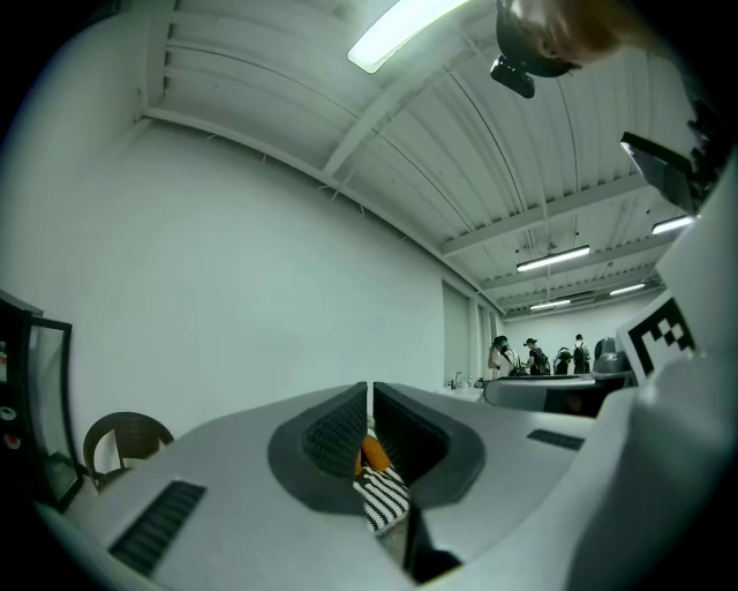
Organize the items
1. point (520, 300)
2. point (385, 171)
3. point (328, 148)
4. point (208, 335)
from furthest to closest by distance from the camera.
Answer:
1. point (520, 300)
2. point (385, 171)
3. point (328, 148)
4. point (208, 335)

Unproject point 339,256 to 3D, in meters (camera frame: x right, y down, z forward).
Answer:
(-0.249, -0.355, 1.443)

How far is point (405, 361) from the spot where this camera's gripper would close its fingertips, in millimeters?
1757

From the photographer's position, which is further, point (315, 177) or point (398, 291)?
point (398, 291)

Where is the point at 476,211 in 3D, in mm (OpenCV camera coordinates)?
(1291, -1046, 1787)

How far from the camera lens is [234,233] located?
932 mm

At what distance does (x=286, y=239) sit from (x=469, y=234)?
7.227ft

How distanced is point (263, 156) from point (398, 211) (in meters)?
1.422

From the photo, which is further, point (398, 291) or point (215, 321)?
point (398, 291)

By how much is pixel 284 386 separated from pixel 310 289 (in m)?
0.682

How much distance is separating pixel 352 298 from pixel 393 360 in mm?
729

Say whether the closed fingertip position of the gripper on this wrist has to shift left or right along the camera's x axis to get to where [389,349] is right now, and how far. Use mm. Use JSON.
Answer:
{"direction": "right", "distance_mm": 181}

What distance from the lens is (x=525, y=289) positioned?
3566 millimetres

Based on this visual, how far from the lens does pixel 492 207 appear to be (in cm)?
166.7

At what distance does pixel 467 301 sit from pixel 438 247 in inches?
80.09

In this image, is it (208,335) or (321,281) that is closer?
(208,335)

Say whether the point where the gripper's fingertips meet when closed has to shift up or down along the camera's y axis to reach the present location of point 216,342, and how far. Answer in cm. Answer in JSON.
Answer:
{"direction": "down", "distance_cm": 18.9}

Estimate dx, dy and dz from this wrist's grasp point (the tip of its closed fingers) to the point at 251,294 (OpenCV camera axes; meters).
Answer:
(-0.729, -0.078, 0.854)

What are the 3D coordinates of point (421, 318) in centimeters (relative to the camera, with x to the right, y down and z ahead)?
(61.9, 22.7, 202.2)

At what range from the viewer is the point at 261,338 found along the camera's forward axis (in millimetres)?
957

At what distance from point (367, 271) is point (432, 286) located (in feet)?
3.783

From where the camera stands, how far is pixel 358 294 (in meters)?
1.499

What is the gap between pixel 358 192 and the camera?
58.18 inches

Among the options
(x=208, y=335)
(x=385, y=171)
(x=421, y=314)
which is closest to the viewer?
(x=208, y=335)

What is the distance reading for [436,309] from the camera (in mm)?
2279

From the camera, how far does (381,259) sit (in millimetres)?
1765

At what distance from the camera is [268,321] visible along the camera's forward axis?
1004mm
